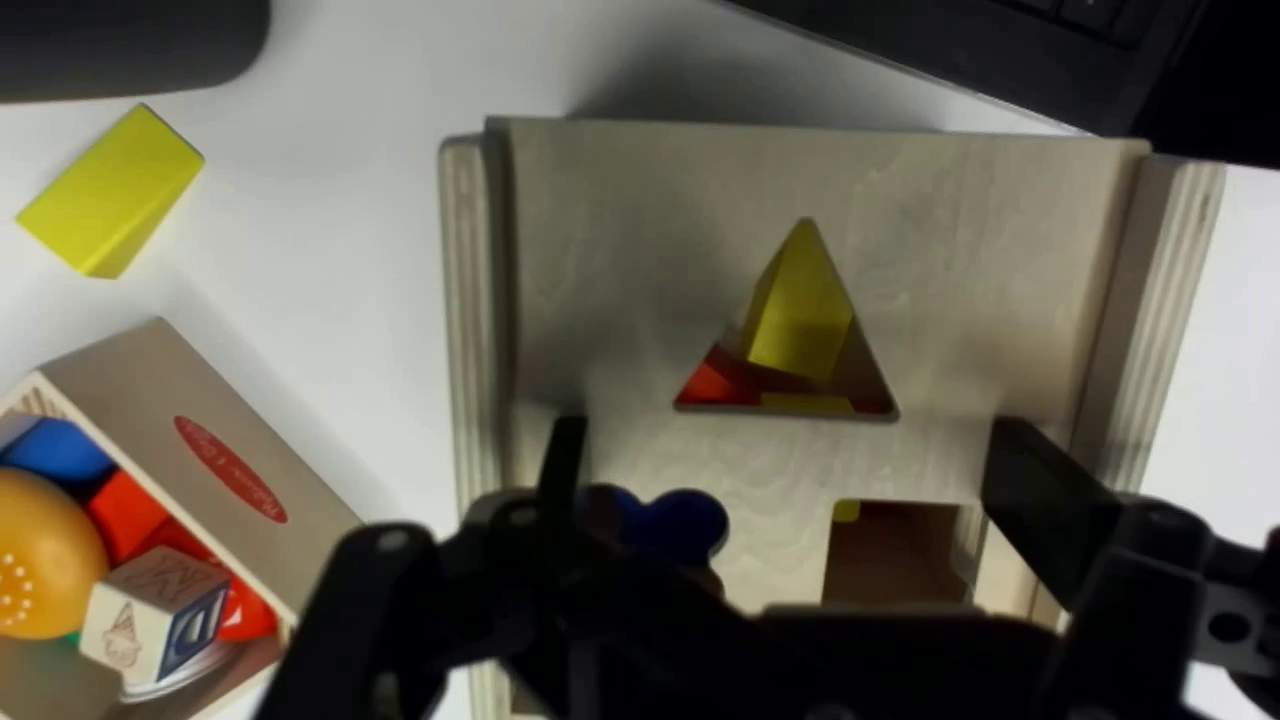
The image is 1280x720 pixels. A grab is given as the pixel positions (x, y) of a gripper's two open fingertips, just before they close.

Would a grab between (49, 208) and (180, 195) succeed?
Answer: No

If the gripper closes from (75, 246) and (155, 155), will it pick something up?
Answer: No

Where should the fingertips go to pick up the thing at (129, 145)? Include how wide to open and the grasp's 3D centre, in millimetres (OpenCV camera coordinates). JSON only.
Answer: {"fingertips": [[53, 151], [173, 250]], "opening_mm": 51, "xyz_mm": [-197, -60, 272]}

